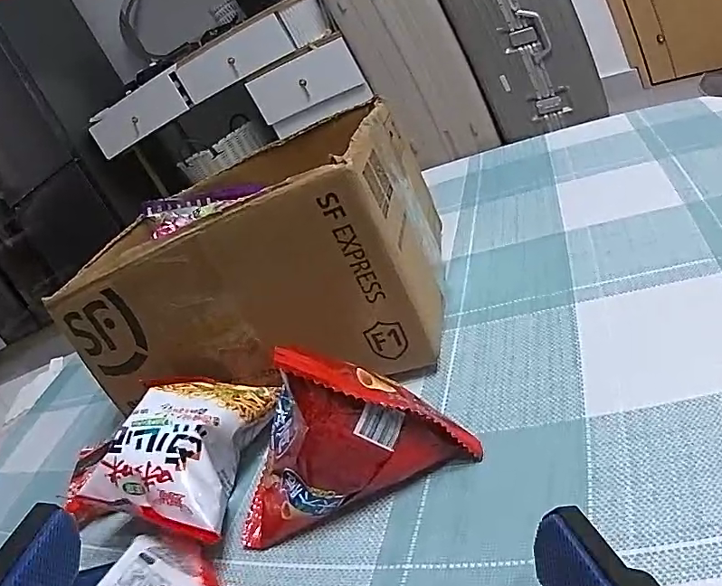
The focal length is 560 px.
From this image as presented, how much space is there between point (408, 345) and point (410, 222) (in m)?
0.070

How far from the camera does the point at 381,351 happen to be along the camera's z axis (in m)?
0.277

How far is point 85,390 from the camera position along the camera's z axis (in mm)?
478

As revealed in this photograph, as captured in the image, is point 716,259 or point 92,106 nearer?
point 716,259

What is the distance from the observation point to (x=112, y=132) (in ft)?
7.028

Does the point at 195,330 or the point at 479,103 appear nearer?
the point at 195,330

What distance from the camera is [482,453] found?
0.217 metres

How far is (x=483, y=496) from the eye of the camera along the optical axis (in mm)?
201

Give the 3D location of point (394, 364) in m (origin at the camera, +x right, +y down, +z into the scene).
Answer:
(0.017, 0.036, 0.280)

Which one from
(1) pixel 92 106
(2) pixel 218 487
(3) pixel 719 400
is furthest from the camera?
(1) pixel 92 106

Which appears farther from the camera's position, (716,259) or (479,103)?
(479,103)

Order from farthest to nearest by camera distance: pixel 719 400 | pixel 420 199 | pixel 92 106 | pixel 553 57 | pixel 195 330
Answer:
pixel 92 106 > pixel 553 57 > pixel 420 199 > pixel 195 330 > pixel 719 400

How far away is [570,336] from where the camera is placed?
257mm

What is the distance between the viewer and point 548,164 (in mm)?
454

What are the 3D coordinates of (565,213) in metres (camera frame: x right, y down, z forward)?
(0.141, -0.057, 0.364)

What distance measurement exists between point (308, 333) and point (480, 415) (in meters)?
0.095

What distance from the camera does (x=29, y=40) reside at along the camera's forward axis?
211.6 centimetres

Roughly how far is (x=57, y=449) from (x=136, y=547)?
261 millimetres

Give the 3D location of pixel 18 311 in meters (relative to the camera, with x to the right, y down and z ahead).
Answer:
(-2.146, 0.069, 3.028)

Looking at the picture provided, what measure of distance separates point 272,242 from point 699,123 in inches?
15.03

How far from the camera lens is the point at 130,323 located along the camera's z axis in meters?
0.296

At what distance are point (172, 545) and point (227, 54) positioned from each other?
6.506ft

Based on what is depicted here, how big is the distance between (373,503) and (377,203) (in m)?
0.129
